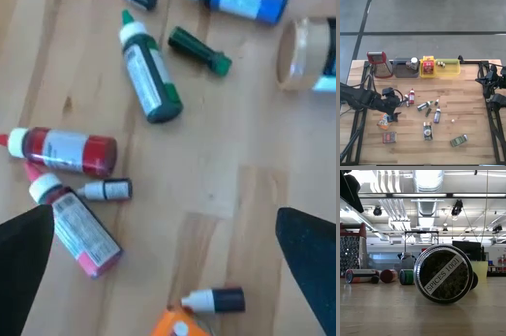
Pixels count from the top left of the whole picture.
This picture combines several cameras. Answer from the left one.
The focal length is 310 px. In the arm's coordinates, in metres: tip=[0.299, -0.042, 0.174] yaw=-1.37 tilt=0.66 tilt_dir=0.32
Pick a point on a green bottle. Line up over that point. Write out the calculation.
Green bottle: at (150, 77)
Spot straight below the gripper: (169, 245)
Gap right in the picture: about -0.011 m
Gap up in the picture: about 0.139 m
Picture right, in the arm's axes = (cos(yaw), sin(yaw)) = (cos(-1.37), sin(-1.37)) = (0.199, -0.980)
Picture up, in the arm's axes = (-sin(yaw), cos(yaw)) = (0.980, 0.199)
Move = gap right * picture right + gap up * picture up = -0.011 * (0.199, -0.980) + 0.139 * (0.980, 0.199) = (0.134, 0.038) m
New position = tip + move = (0.299, -0.042) + (0.134, 0.038) = (0.433, -0.004) m
Length of the move = sqrt(0.134^2 + 0.038^2) = 0.139 m
Lined up before moving (within 0.02 m)? 0.139 >= 0.02, so no
